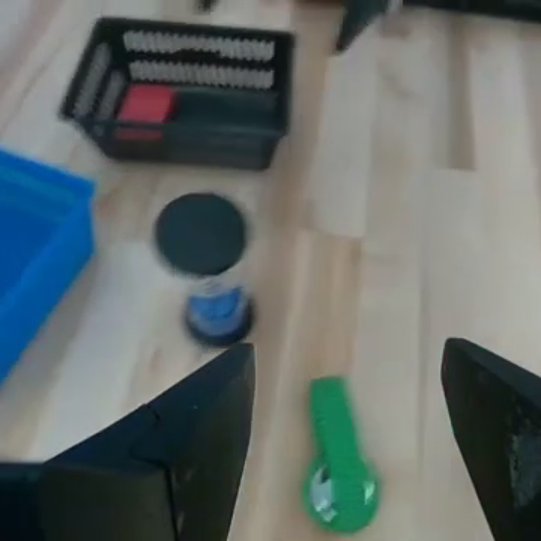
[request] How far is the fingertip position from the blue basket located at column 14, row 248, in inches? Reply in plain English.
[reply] Straight-line range from the fingertips to the blue basket located at column 14, row 248: 12 in.
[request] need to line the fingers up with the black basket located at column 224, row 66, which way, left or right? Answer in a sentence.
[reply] In the photo, the black basket located at column 224, row 66 is found to the left of the gripper.
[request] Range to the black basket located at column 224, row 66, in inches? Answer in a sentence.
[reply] From the lens, the black basket located at column 224, row 66 is about 16 in away.
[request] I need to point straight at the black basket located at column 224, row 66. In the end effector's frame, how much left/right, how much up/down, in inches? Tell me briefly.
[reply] It's 3 in to the left and 3 in up.
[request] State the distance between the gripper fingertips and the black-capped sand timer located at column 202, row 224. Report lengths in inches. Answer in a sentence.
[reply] The gap from the gripper tips to the black-capped sand timer located at column 202, row 224 is around 6 in.
